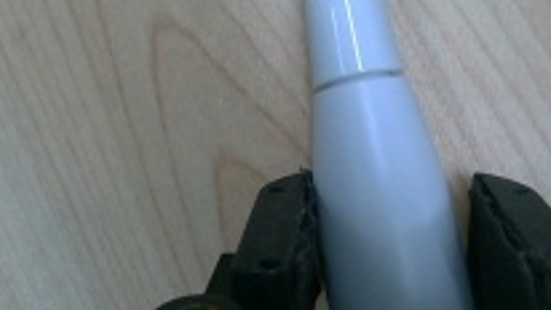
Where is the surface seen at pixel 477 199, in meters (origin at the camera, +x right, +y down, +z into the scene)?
(0.031, 0.007, 0.086)

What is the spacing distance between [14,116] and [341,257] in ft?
0.235

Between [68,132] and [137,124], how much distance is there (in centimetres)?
1.3

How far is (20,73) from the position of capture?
4.69 inches

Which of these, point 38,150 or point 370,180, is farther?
point 38,150

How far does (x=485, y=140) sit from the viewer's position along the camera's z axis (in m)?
0.109

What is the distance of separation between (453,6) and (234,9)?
0.139 ft

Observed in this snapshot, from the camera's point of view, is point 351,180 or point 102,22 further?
point 102,22

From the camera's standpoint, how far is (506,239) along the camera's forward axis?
0.246 feet

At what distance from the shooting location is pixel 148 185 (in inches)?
4.56

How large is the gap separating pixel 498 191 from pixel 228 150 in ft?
0.172

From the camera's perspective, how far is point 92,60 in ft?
0.387

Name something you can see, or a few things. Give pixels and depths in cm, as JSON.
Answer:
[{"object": "white handle", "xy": [386, 225], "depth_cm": 8.3}]

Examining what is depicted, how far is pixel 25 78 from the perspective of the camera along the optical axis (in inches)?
4.69

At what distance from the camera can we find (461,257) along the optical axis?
0.284 feet

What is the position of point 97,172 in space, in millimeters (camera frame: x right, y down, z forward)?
(-34, 4, 117)

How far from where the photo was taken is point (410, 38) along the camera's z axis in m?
0.112
